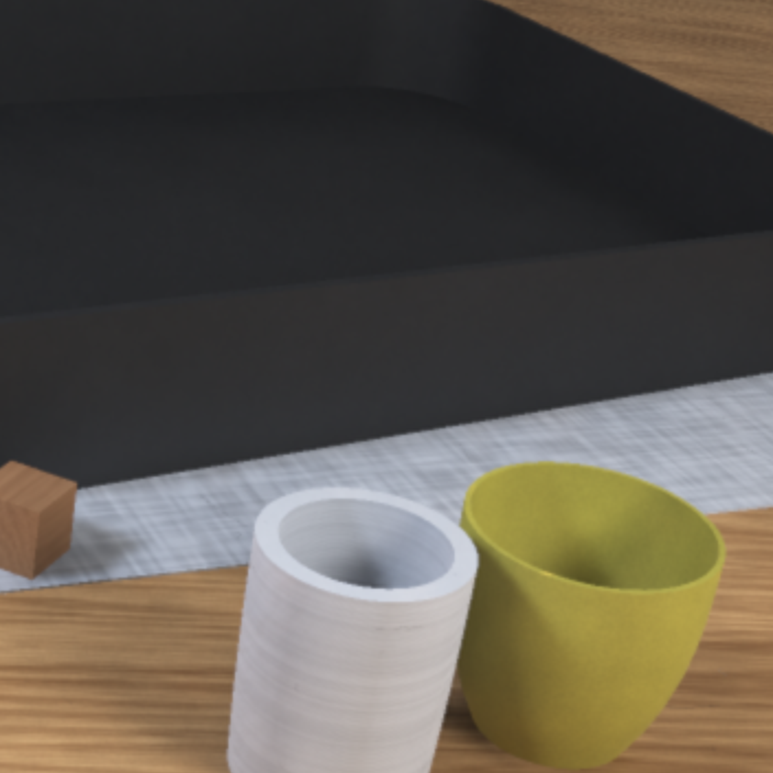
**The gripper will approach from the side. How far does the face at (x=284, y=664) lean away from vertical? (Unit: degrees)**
Around 1 degree

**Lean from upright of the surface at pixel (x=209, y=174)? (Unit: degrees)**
Around 90 degrees

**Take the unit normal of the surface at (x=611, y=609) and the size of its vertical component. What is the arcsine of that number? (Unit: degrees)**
Around 0 degrees

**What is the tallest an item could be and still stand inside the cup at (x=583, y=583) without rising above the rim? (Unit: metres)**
Around 0.049 meters

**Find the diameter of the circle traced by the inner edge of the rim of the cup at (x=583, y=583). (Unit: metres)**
Around 0.055 meters

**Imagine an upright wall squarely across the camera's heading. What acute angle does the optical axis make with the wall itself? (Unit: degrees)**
Around 66 degrees

